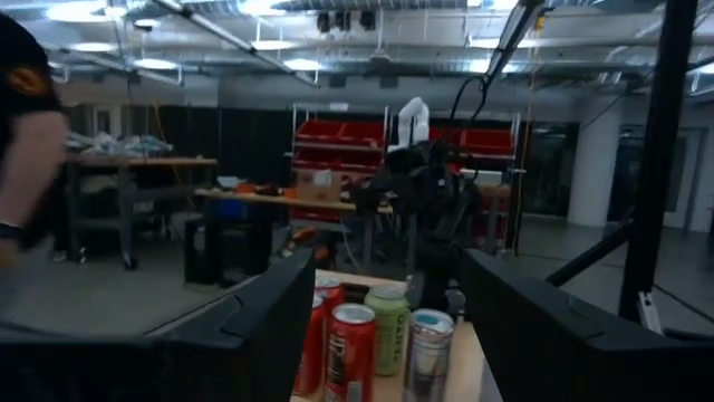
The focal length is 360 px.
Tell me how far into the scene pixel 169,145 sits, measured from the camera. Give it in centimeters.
374.6 cm
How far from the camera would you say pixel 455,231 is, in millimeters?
775 mm
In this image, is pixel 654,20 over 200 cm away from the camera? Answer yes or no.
Yes
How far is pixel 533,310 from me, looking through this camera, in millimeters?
71 mm
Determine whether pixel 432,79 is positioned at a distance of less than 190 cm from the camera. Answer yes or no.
No
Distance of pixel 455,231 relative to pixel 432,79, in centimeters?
433.4 cm
